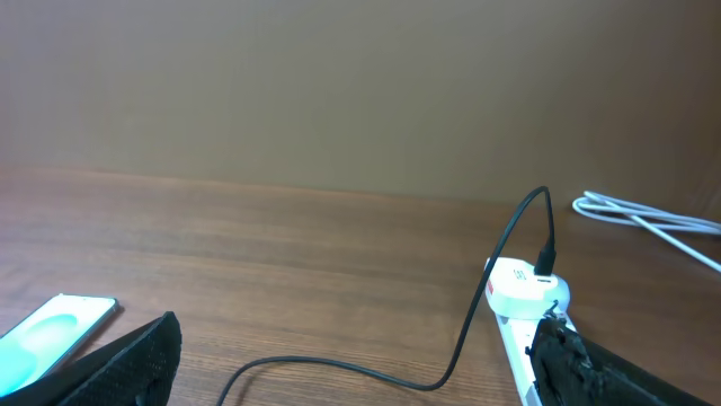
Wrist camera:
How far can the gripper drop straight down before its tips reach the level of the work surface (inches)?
The drop is 7.4 in.

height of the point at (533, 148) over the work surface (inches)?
Its height is 4.1 in.

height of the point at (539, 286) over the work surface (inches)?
It's 2.2 in up.

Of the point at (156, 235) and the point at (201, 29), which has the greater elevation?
The point at (201, 29) is higher.

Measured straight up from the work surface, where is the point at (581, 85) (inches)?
It's 8.0 in up.

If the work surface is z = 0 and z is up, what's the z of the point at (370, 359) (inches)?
Its height is 0.0 in.

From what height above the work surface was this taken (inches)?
It's 10.3 in up.

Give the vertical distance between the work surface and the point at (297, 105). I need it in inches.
Its height is 5.7 in.

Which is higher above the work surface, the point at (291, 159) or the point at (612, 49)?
The point at (612, 49) is higher.

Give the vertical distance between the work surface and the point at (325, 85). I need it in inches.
It's 7.0 in up.

